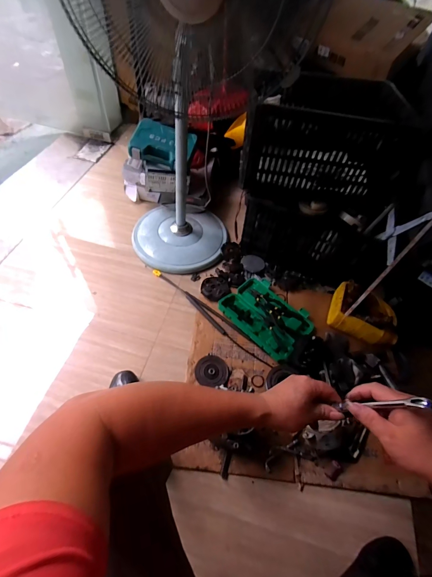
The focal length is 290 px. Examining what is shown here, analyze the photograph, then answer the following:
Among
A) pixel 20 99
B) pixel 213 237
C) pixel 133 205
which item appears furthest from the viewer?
pixel 20 99

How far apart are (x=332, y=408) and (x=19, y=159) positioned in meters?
1.904

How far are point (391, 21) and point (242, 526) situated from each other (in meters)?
2.067

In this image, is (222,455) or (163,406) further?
(222,455)

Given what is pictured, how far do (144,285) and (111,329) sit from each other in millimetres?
212

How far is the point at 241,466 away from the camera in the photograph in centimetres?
77.9

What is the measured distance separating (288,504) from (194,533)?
0.809 feet

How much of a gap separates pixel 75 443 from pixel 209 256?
95.8 cm

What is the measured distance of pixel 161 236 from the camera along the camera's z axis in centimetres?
121.6

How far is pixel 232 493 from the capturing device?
2.455 ft

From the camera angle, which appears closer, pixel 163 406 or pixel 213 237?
pixel 163 406

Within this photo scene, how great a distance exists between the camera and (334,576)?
0.677 meters

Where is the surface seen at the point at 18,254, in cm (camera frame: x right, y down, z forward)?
(-80.2, -13.8, 117.4)

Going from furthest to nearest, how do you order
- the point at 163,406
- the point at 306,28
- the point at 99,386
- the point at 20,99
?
the point at 20,99 > the point at 306,28 > the point at 99,386 > the point at 163,406

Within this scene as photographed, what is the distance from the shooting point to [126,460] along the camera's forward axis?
29.6cm

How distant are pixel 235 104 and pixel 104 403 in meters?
1.502

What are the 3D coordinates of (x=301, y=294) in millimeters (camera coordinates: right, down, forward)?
(329, 22, 1117)

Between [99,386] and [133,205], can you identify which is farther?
[133,205]

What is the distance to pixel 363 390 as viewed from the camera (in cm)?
39.2

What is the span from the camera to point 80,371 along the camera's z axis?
882 mm

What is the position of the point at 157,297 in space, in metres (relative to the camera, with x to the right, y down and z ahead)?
(-0.221, 0.033, 1.084)

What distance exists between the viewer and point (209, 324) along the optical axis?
101.0 centimetres

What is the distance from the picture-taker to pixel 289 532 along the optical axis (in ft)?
2.352
